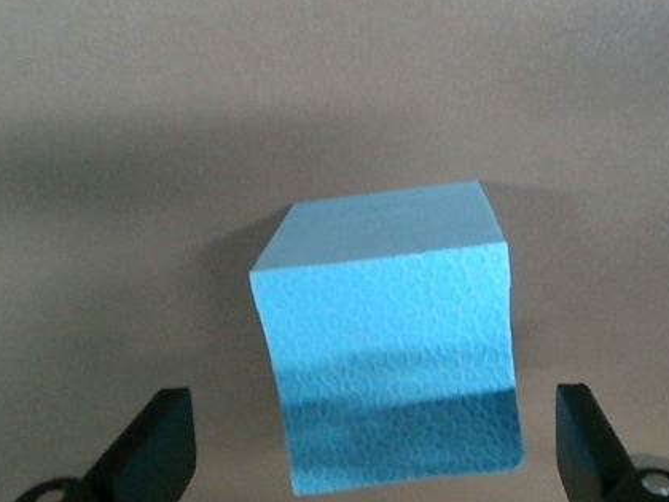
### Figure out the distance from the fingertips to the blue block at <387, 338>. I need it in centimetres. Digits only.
3.6

